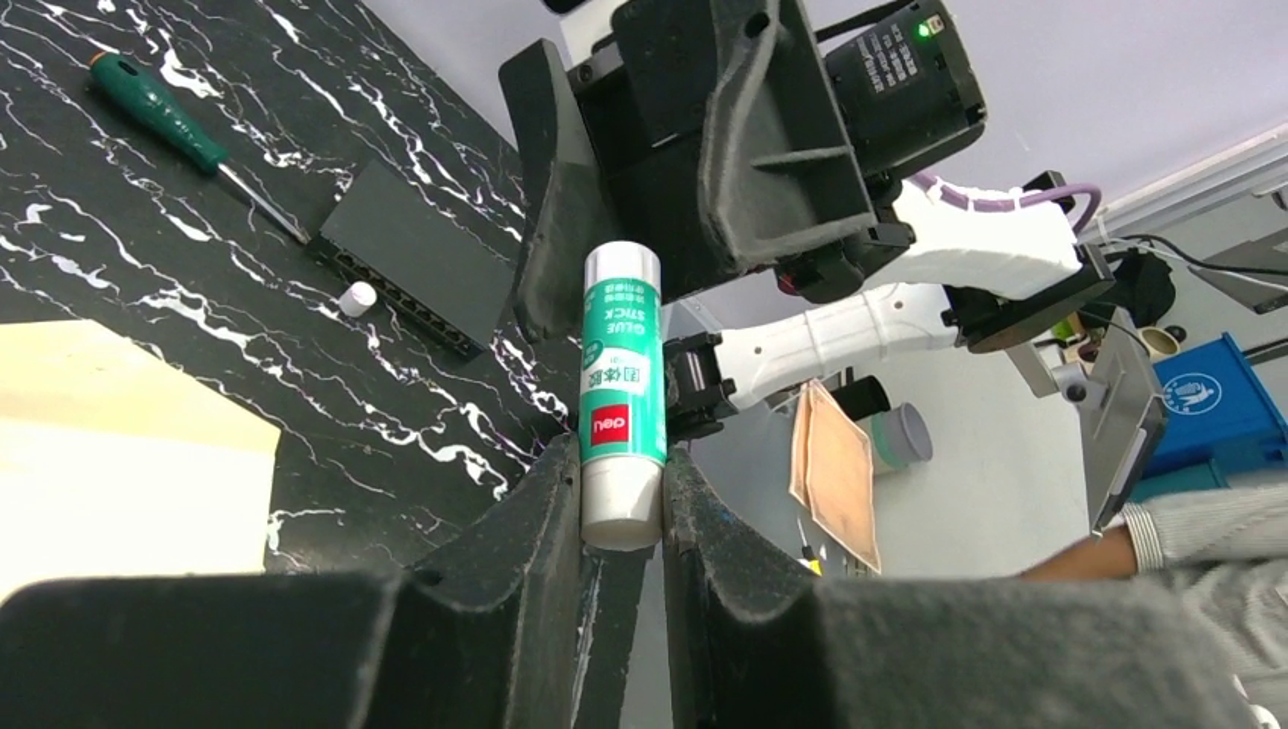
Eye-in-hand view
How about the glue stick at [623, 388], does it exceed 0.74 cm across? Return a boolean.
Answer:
True
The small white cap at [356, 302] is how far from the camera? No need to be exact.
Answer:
Around 49 cm.
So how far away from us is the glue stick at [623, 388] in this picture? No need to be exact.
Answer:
Somewhere near 14 cm.
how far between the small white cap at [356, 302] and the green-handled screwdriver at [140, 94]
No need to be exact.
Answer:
Estimated: 19 cm.
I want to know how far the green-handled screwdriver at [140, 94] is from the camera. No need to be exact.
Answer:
Somewhere near 42 cm.
